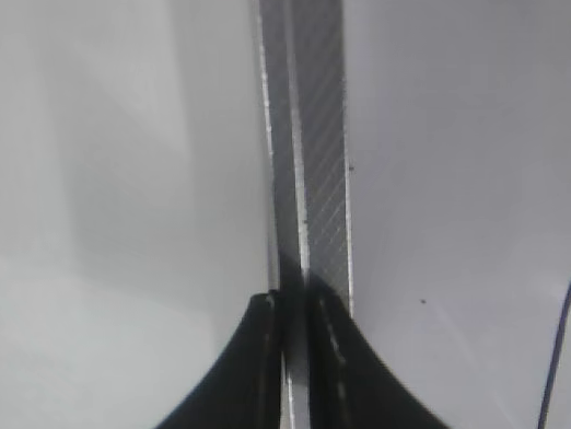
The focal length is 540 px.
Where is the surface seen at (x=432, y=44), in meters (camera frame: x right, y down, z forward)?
(0.039, -0.045, 0.141)

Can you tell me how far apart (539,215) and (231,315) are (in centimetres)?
9.9

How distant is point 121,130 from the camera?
0.483 ft

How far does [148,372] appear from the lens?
17.4 cm

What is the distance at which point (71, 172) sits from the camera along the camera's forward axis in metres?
0.150

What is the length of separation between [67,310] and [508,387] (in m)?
0.143

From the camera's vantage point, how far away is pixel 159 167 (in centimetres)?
15.3

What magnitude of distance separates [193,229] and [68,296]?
0.043 m

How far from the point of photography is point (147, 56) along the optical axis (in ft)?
0.462

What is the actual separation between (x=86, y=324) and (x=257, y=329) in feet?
0.293

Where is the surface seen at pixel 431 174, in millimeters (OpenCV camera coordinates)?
(42, -11, 153)

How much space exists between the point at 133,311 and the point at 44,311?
0.085ft

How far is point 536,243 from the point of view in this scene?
165mm

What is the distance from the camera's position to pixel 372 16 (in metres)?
0.136

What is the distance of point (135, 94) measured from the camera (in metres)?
0.144

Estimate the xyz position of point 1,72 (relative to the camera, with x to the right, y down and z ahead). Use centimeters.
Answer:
(-7.3, -3.7, 13.9)

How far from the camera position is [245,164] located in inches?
5.94

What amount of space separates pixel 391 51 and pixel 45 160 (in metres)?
0.098
